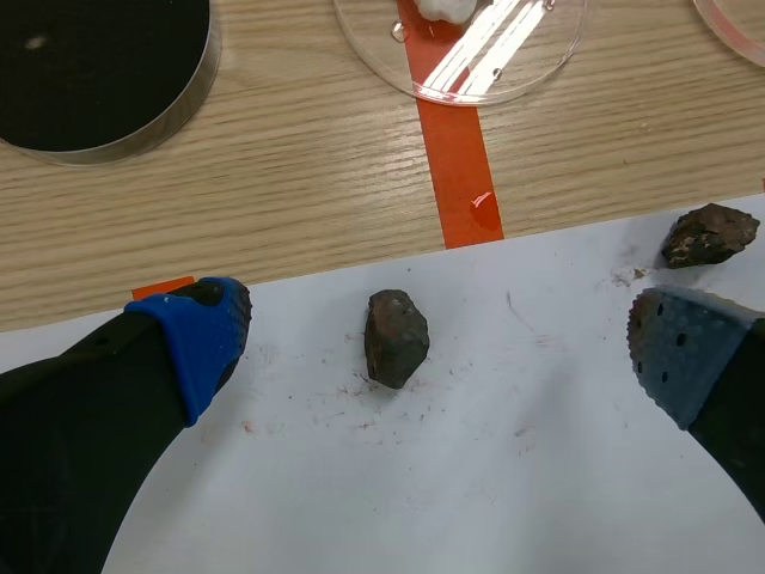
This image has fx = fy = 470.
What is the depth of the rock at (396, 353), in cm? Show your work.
Real size ~ 3.0 cm
Opposite edges: (396, 289), (396, 389)
Apparent size = 389 - 289 = 100 px
Distance = focal length * real size / apparent size = 470 * 3.0 / 100 = 14.1 cm
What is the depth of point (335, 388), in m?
0.151
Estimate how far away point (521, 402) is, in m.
0.154
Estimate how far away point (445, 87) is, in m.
0.163
